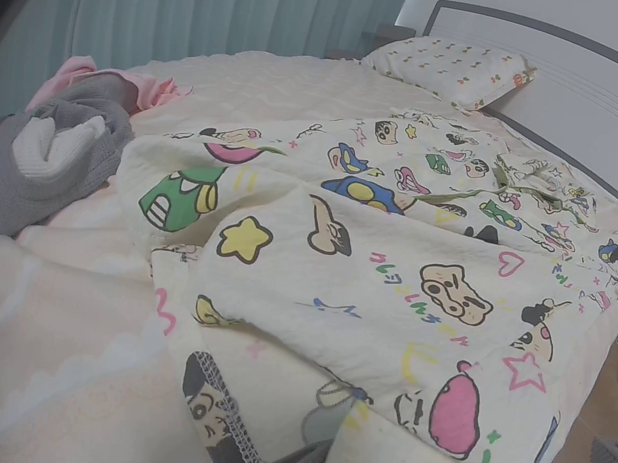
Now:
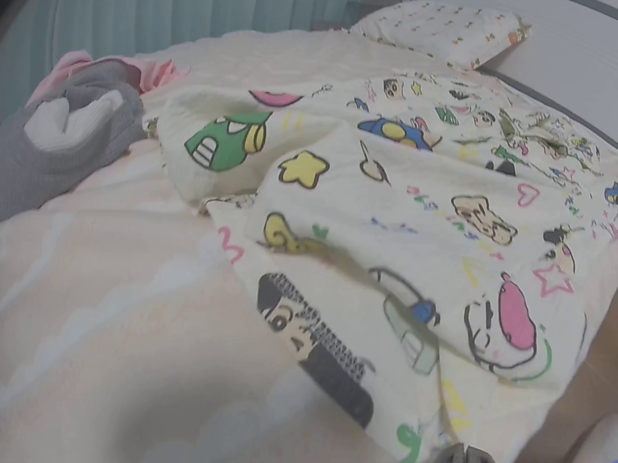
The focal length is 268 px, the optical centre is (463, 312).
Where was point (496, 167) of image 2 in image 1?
[476, 233]
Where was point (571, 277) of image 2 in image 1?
[545, 369]
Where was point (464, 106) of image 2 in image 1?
[459, 152]
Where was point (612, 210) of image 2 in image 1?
[604, 276]
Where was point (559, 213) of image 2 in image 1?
[544, 284]
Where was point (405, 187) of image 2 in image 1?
[369, 253]
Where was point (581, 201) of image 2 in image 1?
[571, 268]
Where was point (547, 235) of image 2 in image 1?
[527, 313]
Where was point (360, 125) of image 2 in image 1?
[324, 184]
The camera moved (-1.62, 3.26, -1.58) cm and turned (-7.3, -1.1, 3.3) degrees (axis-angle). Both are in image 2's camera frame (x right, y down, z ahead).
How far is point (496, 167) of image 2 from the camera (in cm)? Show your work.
In image 1: (476, 233)
Lens distortion: too large to triangulate
Depth by eye ≈ 18.6 cm
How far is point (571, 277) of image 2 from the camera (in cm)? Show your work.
In image 1: (545, 369)
Lens distortion: small
Without the rotation = (545, 369) rotated by (7.3, 1.1, -3.3) degrees = (551, 329)
Parallax in y = 329 - 277 = 52 px
Pixels from centre = 329 - 312 = 17 px
Depth = (focal length · move down - pixels from centre · move ahead) / parallax = (268 · 3.26 - 17 · (-1.58)) / 52 = (873.68 - (-26.86)) / 52 = 900.54 / 52 = 17.3 cm
